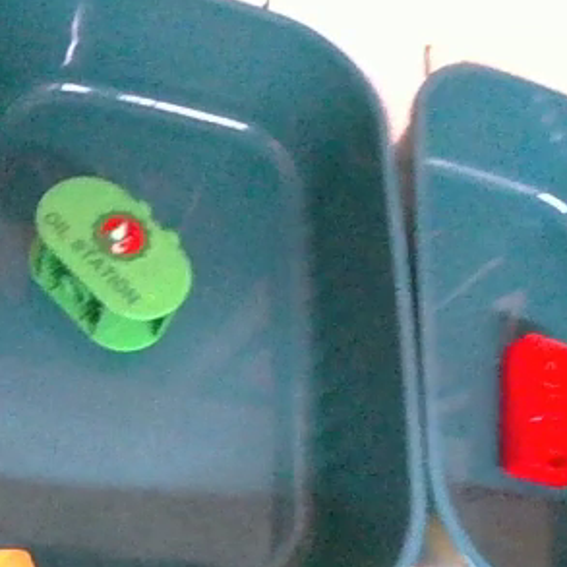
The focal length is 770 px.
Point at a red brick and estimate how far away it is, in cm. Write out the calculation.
Position in the image: (542, 405)
Opposite edges: (544, 335), (544, 484)
Apparent size = 484 - 335 = 149 px
Physical size ≈ 6.9 cm
Depth = focal length × physical size / apparent size = 770 × 6.9 / 149 = 35.7 cm
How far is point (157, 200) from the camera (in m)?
0.33
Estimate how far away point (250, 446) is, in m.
0.30
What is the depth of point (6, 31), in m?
0.28
